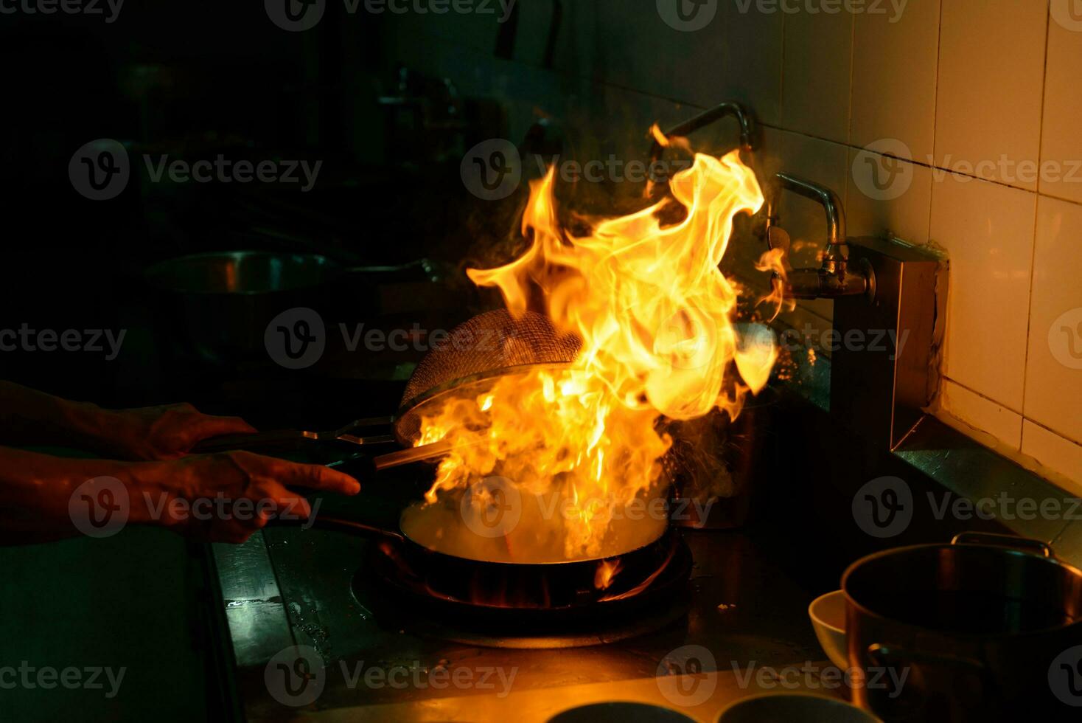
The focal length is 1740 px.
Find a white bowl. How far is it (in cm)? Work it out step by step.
Pixel: (831, 625)
Opposite edges: (825, 595), (839, 667)
Size in pixels = √((839 − 825)² + (667 − 595)²) = 73 px
Actual size ≈ 6.2 cm
Depth = focal length × actual size / size in pixels = 1740 × 6.2 / 73 = 147.8 cm
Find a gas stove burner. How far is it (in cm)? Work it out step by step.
Pixel: (525, 602)
Opposite edges: (356, 595), (687, 602)
Size in pixels = √((687 − 356)² + (602 − 595)²) = 331 px
Actual size ≈ 31.2 cm
Depth = focal length × actual size / size in pixels = 1740 × 31.2 / 331 = 164.0 cm
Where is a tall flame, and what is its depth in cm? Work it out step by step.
Pixel: (619, 359)
Opposite edges: (508, 548), (735, 152)
Size in pixels = √((735 − 508)² + (548 − 152)²) = 456 px
Actual size ≈ 47.7 cm
Depth = focal length × actual size / size in pixels = 1740 × 47.7 / 456 = 182.0 cm
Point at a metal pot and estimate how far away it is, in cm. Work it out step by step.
Pixel: (245, 294)
Opposite edges: (161, 312), (430, 262)
Size in pixels = √((430 − 161)² + (312 − 262)²) = 274 px
Actual size ≈ 40.2 cm
Depth = focal length × actual size / size in pixels = 1740 × 40.2 / 274 = 255.3 cm
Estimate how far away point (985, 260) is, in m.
1.614
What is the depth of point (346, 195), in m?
3.416
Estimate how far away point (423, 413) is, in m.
1.782
